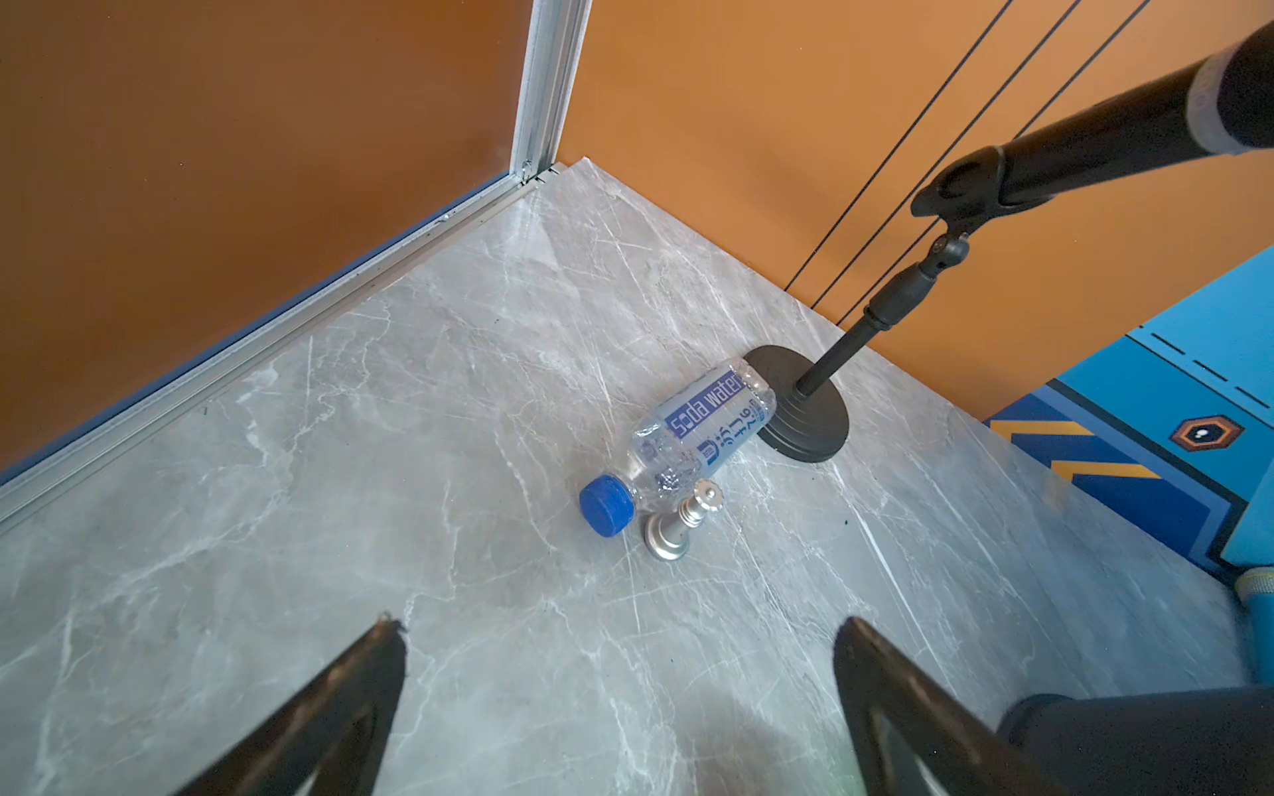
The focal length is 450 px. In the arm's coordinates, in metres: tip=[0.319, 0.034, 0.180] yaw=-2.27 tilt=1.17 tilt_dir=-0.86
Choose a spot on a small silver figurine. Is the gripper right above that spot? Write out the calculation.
Small silver figurine: pixel (672, 528)
Spot straight below the gripper: (494, 722)
Gap right in the image ≈ 0.088 m
Gap up in the image ≈ 0.092 m
Image right, in the arm's axes = (cos(yaw), sin(yaw)) = (cos(-2.27), sin(-2.27)) = (-0.644, -0.765)
Image up, in the arm's axes = (-sin(yaw), cos(yaw)) = (0.765, -0.644)
Move = gap right × image right + gap up × image up = 0.088 × (-0.644, -0.765) + 0.092 × (0.765, -0.644) = (0.014, -0.127) m
New position = tip + move = (0.319, 0.034) + (0.014, -0.127) = (0.333, -0.093) m
Length of the move = √(0.014² + (-0.127)²) = 0.128 m
Lined up (within 0.02 m)? 0.128 ≥ 0.02, so no
